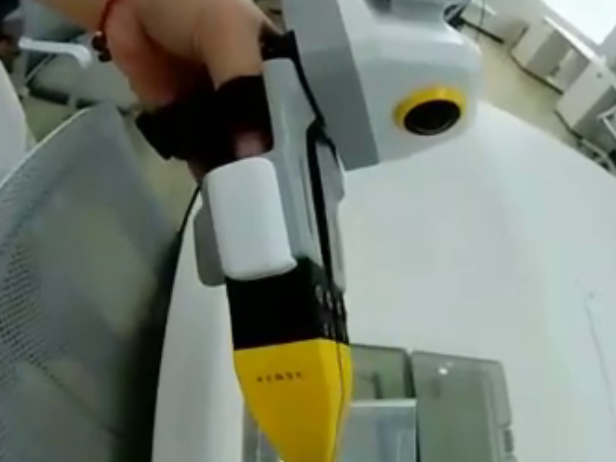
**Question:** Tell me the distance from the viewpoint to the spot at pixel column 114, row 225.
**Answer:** 0.276 m

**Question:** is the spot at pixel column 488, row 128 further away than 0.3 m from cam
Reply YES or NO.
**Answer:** YES

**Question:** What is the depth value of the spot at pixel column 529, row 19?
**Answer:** 3.839 m

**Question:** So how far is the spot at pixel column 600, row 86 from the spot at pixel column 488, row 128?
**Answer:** 3.269 m

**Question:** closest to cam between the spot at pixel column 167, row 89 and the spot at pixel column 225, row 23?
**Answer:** the spot at pixel column 225, row 23

